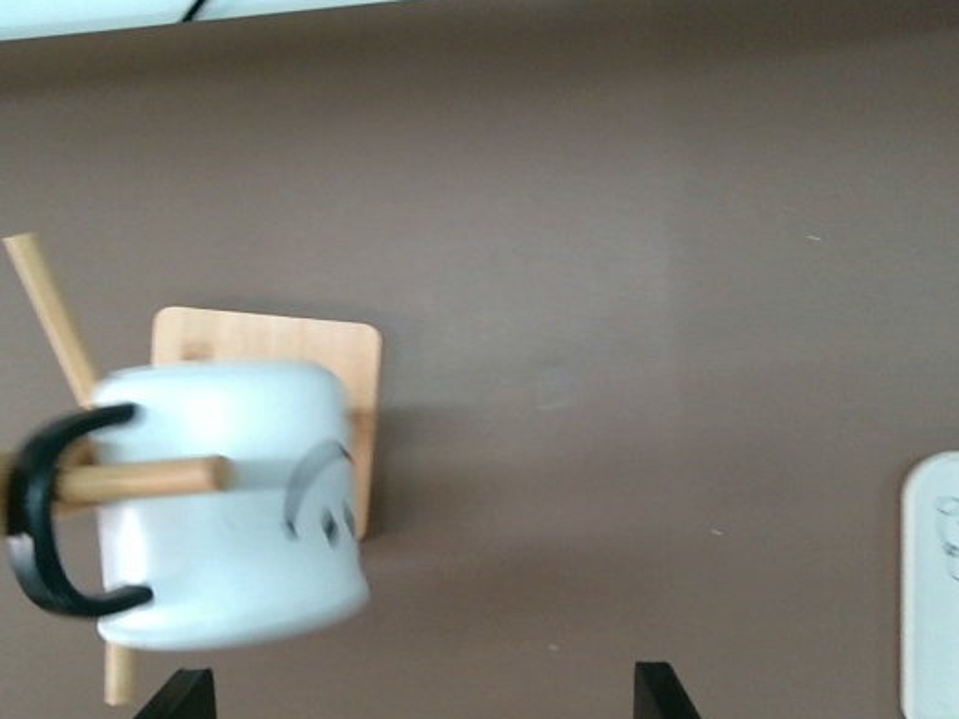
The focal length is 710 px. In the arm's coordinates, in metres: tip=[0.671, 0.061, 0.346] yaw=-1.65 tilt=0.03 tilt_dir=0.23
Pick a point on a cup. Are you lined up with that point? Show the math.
Cup: pixel (251, 562)
Going straight down, the gripper lands at: (464, 468)
Offset right in the image ≈ -0.061 m
Offset up in the image ≈ 0.012 m (measured in the arm's xy plane; from this camera angle, the point appears below the landing spot)
Image right, in the arm's axes = (cos(yaw), sin(yaw)) = (cos(-1.65), sin(-1.65)) = (-0.079, -0.997)
Image up, in the arm's axes = (-sin(yaw), cos(yaw)) = (0.997, -0.079)
Move = offset right * image right + offset up * image up = -0.061 * (-0.079, -0.997) + 0.012 * (0.997, -0.079) = (0.017, 0.060) m
New position = tip + move = (0.671, 0.061) + (0.017, 0.060) = (0.688, 0.121) m
Length of the move = sqrt(0.017^2 + 0.060^2) = 0.062 m
Lined up (within 0.02 m)? 0.062 >= 0.02, so no
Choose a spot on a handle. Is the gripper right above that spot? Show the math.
Handle: pixel (35, 560)
Going straight down, the gripper lands at: (464, 468)
Offset right in the image ≈ -0.111 m
Offset up in the image ≈ 0.021 m (measured in the arm's xy plane; from this camera angle, the point appears below the landing spot)
Image right, in the arm's axes = (cos(yaw), sin(yaw)) = (cos(-1.65), sin(-1.65)) = (-0.079, -0.997)
Image up, in the arm's axes = (-sin(yaw), cos(yaw)) = (0.997, -0.079)
Move = offset right * image right + offset up * image up = -0.111 * (-0.079, -0.997) + 0.021 * (0.997, -0.079) = (0.030, 0.109) m
New position = tip + move = (0.671, 0.061) + (0.030, 0.109) = (0.701, 0.170) m
Length of the move = sqrt(0.030^2 + 0.109^2) = 0.113 m
Lined up (within 0.02 m)? 0.113 >= 0.02, so no
